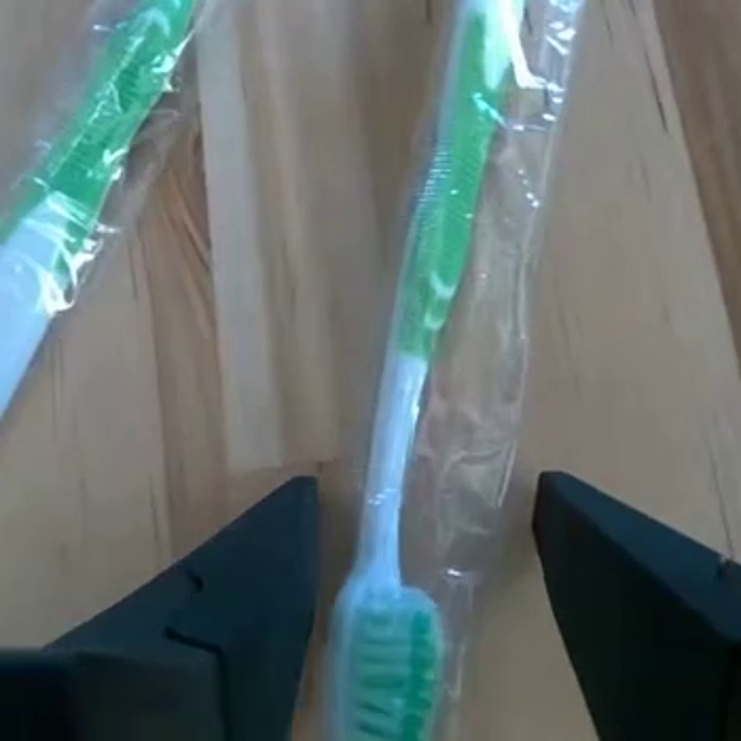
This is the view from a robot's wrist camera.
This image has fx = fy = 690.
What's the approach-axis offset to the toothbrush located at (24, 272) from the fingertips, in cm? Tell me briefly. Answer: 1.3 cm forward.
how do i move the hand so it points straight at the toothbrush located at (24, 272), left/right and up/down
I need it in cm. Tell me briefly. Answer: That's 6.7 cm to the left and 3.3 cm up.
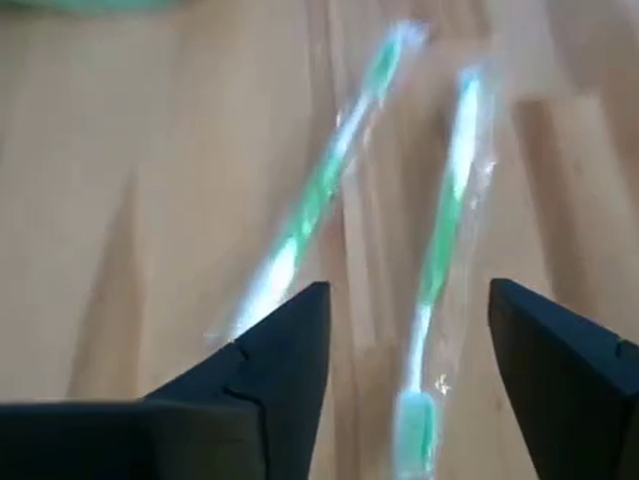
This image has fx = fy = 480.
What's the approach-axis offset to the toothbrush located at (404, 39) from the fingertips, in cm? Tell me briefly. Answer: 17.9 cm forward.
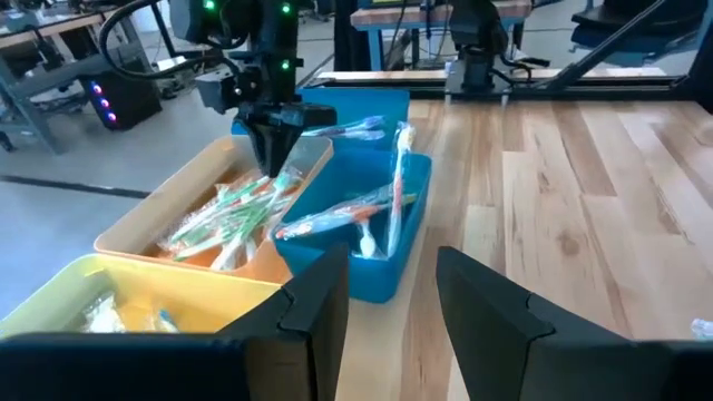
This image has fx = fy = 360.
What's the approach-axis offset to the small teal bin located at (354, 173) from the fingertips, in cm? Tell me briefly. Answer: 36.7 cm forward.
